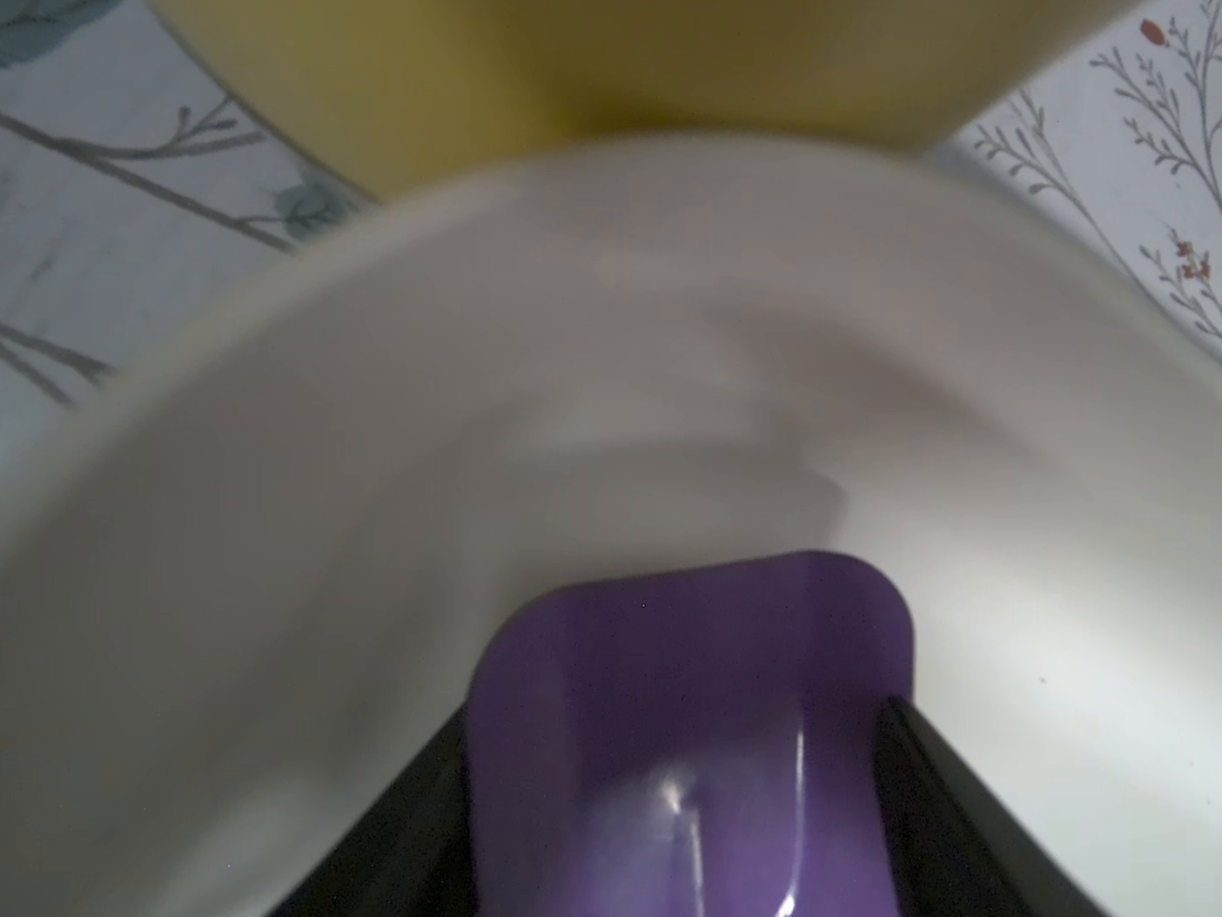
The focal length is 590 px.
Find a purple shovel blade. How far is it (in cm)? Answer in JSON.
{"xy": [676, 802], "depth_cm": 7.2}
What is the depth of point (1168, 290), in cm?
15.2
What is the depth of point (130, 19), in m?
0.095
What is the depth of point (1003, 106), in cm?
14.1
